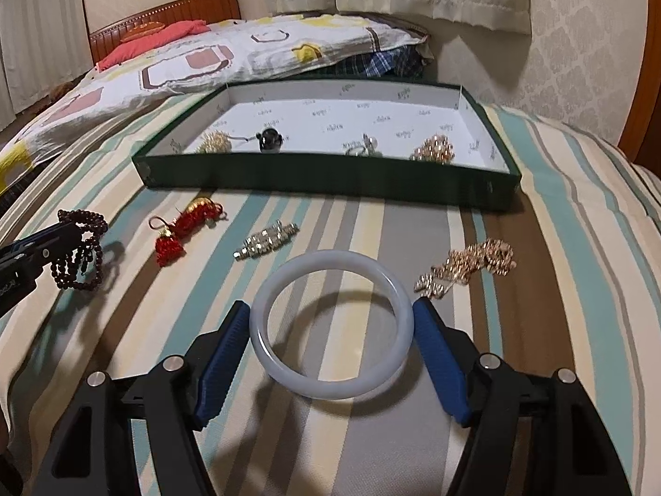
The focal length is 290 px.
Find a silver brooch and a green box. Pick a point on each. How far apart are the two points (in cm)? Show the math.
Silver brooch: pixel (271, 238), depth: about 18.1 cm
Green box: pixel (161, 161), depth: about 21.4 cm
Gap across the image: about 12.6 cm
Depth gap = 21.4 - 18.1 = 3.3 cm
Straight-line distance = sqrt(gap across the image^2 + depth gap^2) = sqrt(12.6^2 + 3.3^2) = 13.0 cm
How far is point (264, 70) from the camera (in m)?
0.651
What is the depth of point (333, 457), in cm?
9.5
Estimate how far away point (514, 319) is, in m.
0.132
